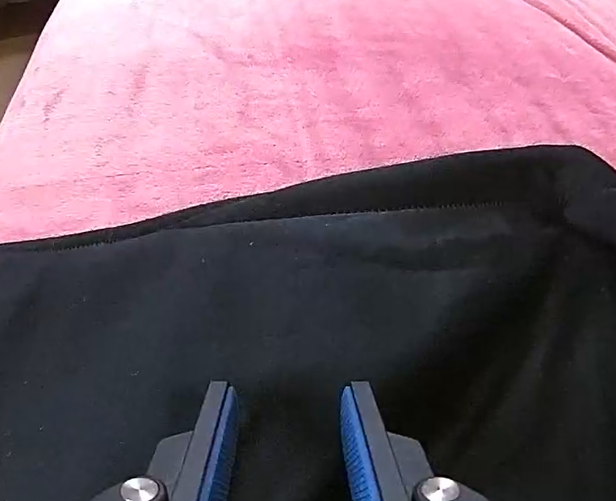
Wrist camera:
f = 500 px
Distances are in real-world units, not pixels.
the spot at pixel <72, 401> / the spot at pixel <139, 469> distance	3.2cm.
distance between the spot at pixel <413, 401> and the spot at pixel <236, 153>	15.5cm.
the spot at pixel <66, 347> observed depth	15.1cm.
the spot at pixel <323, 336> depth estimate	15.7cm.
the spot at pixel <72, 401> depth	14.0cm.
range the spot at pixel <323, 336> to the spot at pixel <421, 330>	3.3cm.
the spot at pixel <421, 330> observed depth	16.1cm.
